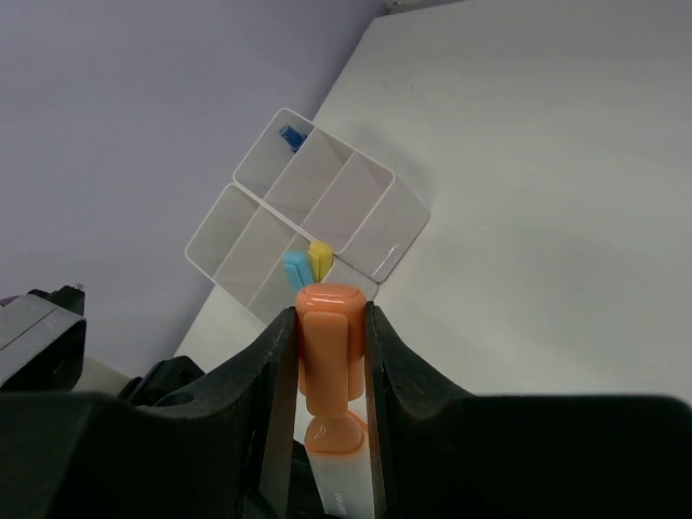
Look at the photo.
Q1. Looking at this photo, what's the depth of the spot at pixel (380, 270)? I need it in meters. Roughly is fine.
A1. 0.43 metres

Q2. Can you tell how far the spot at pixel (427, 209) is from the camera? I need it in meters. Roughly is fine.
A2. 0.44 metres

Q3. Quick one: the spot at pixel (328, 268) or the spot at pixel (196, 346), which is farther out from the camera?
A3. the spot at pixel (196, 346)

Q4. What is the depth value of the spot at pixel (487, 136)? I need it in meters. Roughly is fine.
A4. 0.43 metres

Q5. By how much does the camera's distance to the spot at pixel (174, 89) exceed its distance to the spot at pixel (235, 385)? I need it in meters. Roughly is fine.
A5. 0.49 metres

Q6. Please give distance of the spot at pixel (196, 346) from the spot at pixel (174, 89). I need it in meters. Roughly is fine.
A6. 0.36 metres

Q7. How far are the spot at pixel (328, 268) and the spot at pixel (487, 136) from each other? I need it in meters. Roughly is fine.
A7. 0.21 metres

